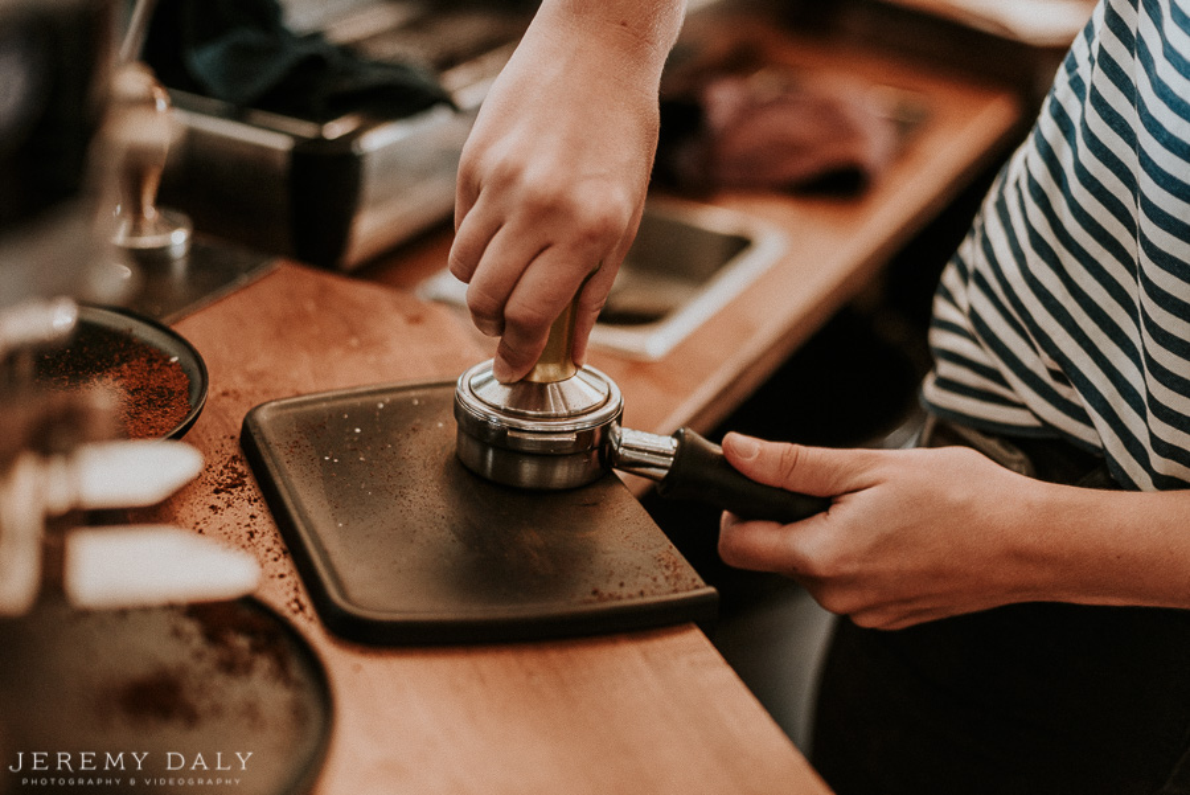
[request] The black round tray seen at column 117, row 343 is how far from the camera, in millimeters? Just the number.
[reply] 632
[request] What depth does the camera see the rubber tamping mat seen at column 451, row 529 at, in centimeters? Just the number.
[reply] 56.9
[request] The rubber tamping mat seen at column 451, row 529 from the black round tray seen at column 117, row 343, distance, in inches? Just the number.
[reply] 6.9
